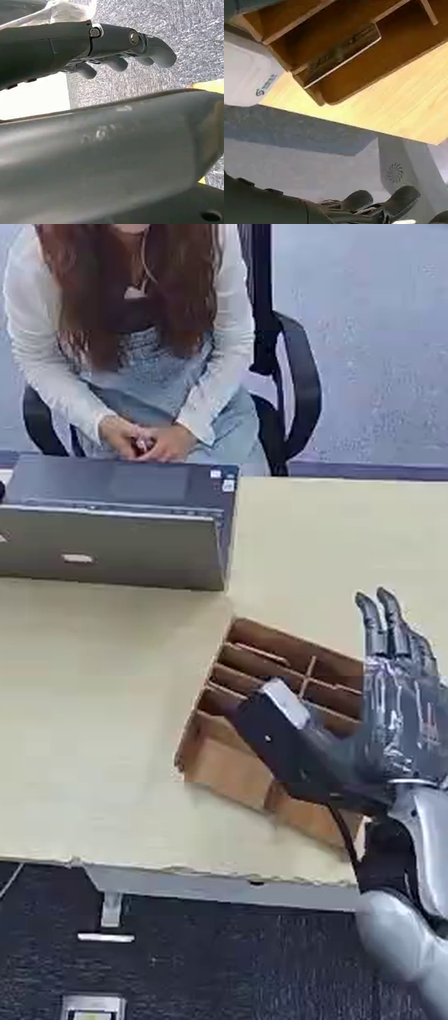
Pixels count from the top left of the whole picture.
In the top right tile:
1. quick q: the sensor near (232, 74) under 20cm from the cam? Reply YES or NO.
NO
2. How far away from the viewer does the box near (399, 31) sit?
0.222m.
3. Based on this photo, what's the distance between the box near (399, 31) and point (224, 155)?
Around 1.662m.
